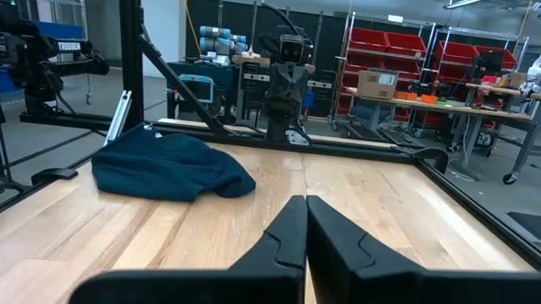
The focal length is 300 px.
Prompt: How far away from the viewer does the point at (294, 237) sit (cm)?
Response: 7.1 cm.

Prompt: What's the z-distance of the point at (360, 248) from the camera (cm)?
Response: 6.6 cm.

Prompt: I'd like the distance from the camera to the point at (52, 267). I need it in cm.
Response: 31.3 cm.

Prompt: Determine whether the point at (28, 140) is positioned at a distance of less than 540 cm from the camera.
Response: Yes.

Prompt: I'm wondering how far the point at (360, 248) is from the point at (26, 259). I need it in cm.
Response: 39.0 cm.

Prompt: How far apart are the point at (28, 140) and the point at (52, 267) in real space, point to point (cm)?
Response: 316.6 cm.

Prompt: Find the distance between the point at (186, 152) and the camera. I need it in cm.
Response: 58.1 cm.

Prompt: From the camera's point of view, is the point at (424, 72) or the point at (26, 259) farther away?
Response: The point at (424, 72).

